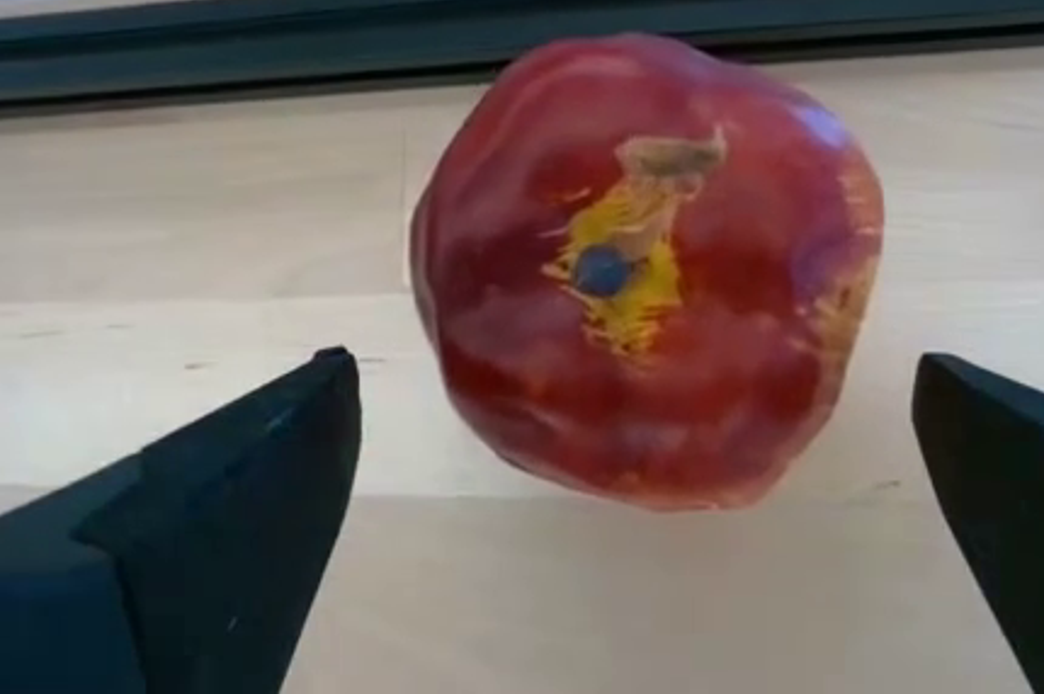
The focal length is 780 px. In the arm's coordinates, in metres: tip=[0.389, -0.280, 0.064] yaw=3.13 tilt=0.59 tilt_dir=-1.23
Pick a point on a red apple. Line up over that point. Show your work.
Red apple: at (644, 270)
Where the gripper would land: (642, 391)
Offset right in the picture ~ 0.002 m
Offset up in the picture ~ 0.015 m
Picture right, in the arm's axes = (cos(yaw), sin(yaw)) = (cos(3.13), sin(3.13)) = (-1.000, 0.012)
Picture up, in the arm's axes = (-sin(yaw), cos(yaw)) = (-0.012, -1.000)
Move = offset right * picture right + offset up * picture up = 0.002 * (-1.000, 0.012) + 0.015 * (-0.012, -1.000) = (-0.002, -0.015) m
Goal = tip + move = (0.389, -0.280) + (-0.002, -0.015) = (0.387, -0.295) m
Distance to move = sqrt((-0.002)**2 + (-0.015)**2) = 0.015 m
Already lined up (within 0.02 m)? 0.015 < 0.02, so yes
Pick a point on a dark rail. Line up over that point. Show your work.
Dark rail: at (523, 1)
Where the gripper would land: (642, 391)
Offset right in the picture ~ -0.034 m
Offset up in the picture ~ 0.093 m
Picture right, in the arm's axes = (cos(yaw), sin(yaw)) = (cos(3.13), sin(3.13)) = (-1.000, 0.012)
Picture up, in the arm's axes = (-sin(yaw), cos(yaw)) = (-0.012, -1.000)
Move = offset right * picture right + offset up * picture up = -0.034 * (-1.000, 0.012) + 0.093 * (-0.012, -1.000) = (0.033, -0.093) m
Goal = tip + move = (0.389, -0.280) + (0.033, -0.093) = (0.422, -0.373) m
Distance to move = sqrt(0.033**2 + (-0.093)**2) = 0.099 m
Already lined up (within 0.02 m)? 0.099 >= 0.02, so no
